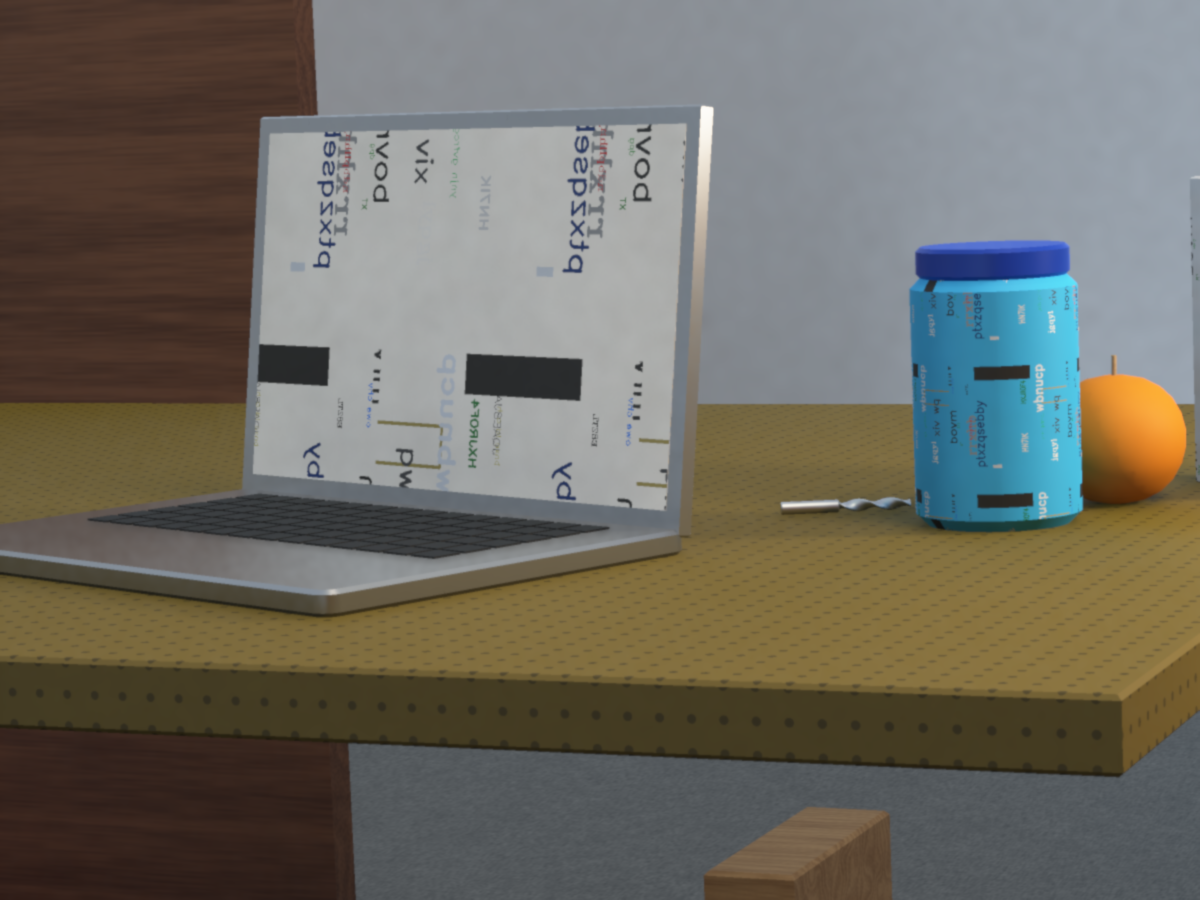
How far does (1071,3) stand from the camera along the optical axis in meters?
6.73

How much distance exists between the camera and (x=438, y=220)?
1721 millimetres

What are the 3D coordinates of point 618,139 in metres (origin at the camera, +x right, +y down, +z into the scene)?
(0.009, -0.149, 1.630)

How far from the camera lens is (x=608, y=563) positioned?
1565 millimetres

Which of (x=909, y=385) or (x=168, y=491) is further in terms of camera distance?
(x=909, y=385)

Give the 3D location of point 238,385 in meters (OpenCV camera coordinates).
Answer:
(-0.299, -0.053, 2.816)

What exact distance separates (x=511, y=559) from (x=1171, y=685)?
1.170 ft

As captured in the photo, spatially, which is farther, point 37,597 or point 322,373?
point 322,373

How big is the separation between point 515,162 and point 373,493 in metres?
0.19

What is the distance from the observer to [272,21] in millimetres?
2764

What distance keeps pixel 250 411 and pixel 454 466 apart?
16.7 centimetres

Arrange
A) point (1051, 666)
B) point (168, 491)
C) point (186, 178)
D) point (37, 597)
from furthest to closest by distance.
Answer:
point (186, 178), point (168, 491), point (37, 597), point (1051, 666)

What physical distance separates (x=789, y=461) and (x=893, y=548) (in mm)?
369

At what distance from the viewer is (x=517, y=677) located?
1.30 m

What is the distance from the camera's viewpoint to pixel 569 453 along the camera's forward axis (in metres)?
1.65

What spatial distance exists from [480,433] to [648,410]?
118 millimetres

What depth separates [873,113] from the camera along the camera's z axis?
635.1cm

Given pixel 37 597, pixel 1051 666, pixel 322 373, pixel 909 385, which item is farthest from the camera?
pixel 909 385

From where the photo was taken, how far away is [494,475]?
1687 millimetres

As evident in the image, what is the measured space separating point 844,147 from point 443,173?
463.2 centimetres

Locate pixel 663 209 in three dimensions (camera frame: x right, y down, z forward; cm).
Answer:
(3.0, -11.3, 160.8)

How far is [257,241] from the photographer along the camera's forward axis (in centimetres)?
182.5

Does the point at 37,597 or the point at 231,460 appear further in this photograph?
the point at 231,460
